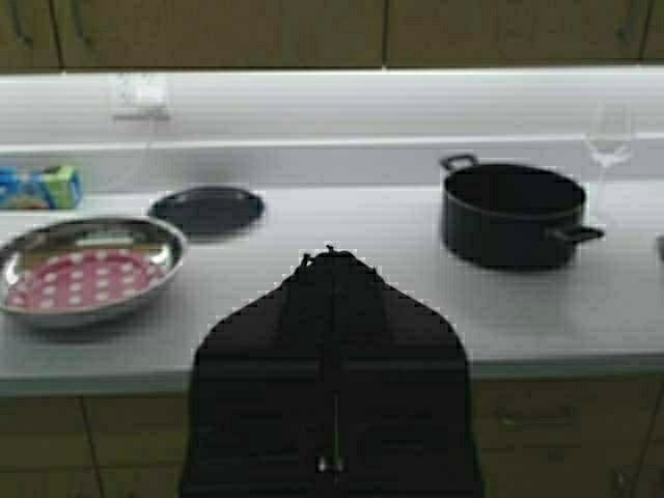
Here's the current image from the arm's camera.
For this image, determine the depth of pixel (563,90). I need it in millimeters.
1094 mm
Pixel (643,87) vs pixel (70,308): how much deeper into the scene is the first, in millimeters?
295 mm
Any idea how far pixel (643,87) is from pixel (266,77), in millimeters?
614 mm
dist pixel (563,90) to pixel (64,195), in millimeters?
816 mm
